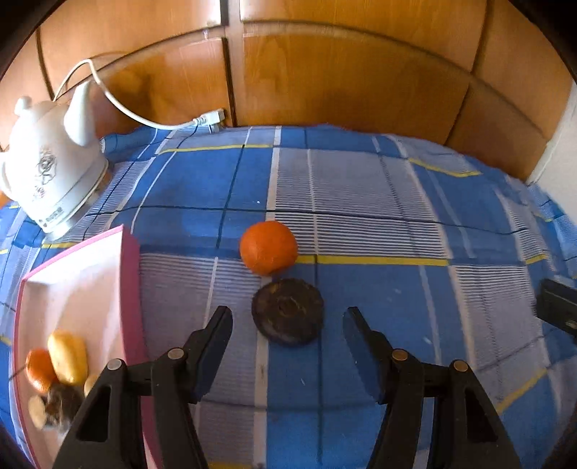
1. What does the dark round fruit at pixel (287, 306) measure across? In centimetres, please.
~4.4 centimetres
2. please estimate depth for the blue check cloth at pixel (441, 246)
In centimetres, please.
~18.4 centimetres
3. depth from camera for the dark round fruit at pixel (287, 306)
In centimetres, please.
~12.9 centimetres
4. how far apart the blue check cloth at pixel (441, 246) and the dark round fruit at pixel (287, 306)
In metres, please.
~0.169 metres
